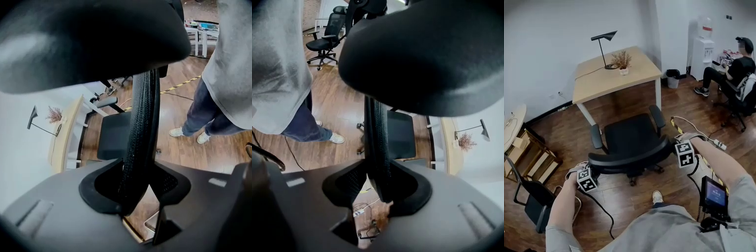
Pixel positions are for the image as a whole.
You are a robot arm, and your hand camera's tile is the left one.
Q: From the camera, how far is the spot at (x=78, y=163)? Measure in centimeters.
A: 147.2 centimetres.
Q: Has the spot at (x=193, y=68) got more than 210 centimetres of space between it and the camera?
A: No.
Q: How far away from the viewer does the spot at (x=177, y=135) sit? Measure in centimeters.
A: 76.6 centimetres.
Q: checking depth order, the spot at (x=183, y=121) or the spot at (x=113, y=82) nearer the camera?
A: The spot at (x=183, y=121).
Q: Camera-to-spot at (x=173, y=110) range? Measure in centimeters.
A: 91.9 centimetres.
Q: What is the distance between the camera and the spot at (x=163, y=111)? Measure in centimeters.
A: 99.3 centimetres.
